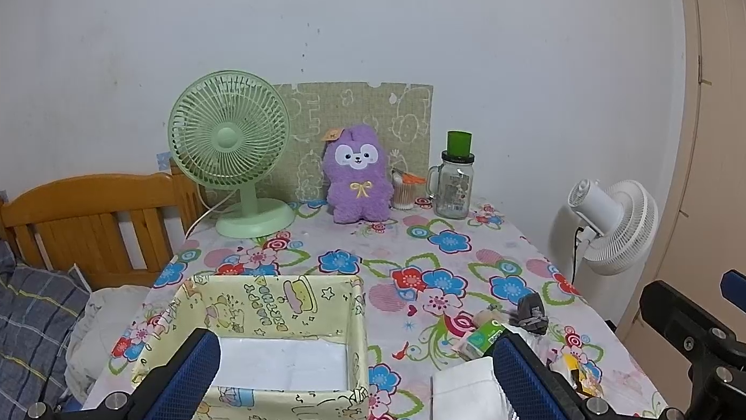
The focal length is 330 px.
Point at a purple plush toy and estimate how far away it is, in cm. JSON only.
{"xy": [356, 176], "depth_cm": 67.3}
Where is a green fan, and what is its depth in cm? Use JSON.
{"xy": [235, 152], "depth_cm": 52.0}
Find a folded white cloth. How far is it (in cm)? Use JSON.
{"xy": [467, 398], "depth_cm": 27.7}
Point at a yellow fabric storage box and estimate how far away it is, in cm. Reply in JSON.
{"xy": [278, 302], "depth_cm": 35.3}
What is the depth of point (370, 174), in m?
0.679
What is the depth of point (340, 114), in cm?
72.7
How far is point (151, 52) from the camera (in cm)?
59.2
